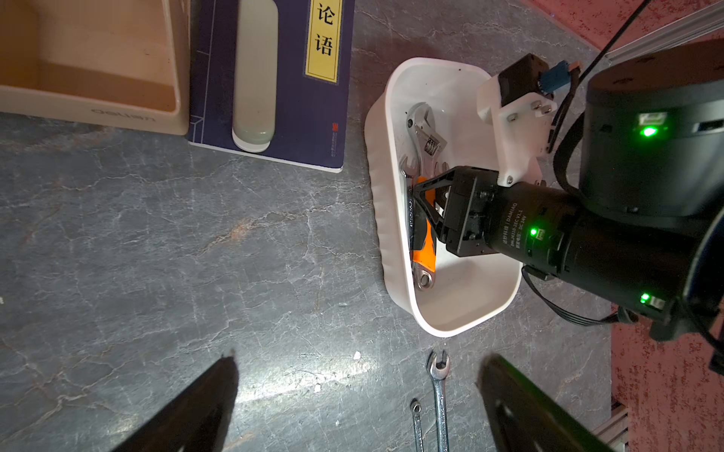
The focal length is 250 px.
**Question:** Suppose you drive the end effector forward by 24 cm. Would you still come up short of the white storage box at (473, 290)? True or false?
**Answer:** false

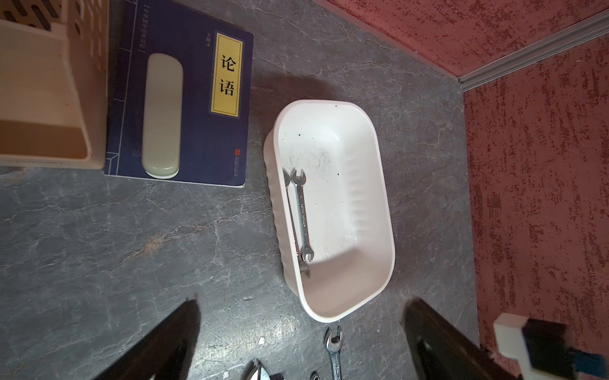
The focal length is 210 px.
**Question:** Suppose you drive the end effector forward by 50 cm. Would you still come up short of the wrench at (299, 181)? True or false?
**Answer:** false

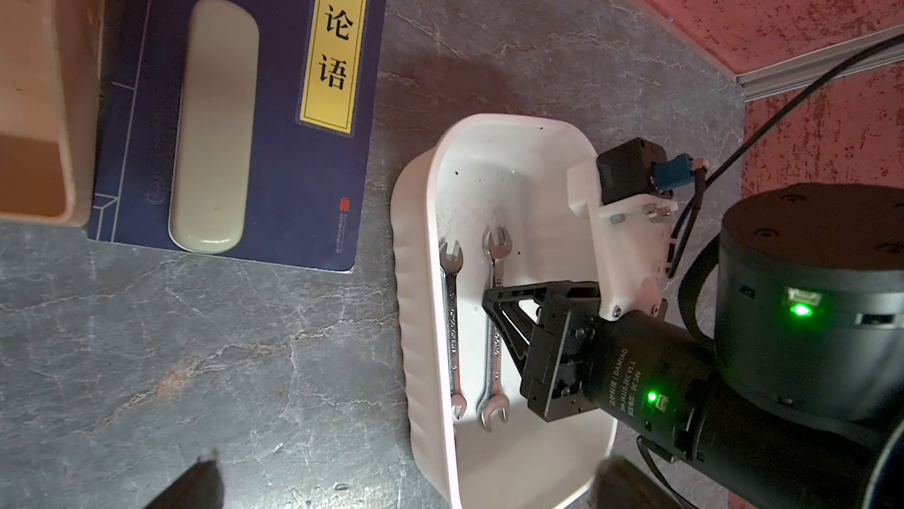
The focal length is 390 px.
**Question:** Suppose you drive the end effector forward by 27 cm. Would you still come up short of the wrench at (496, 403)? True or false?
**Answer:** false

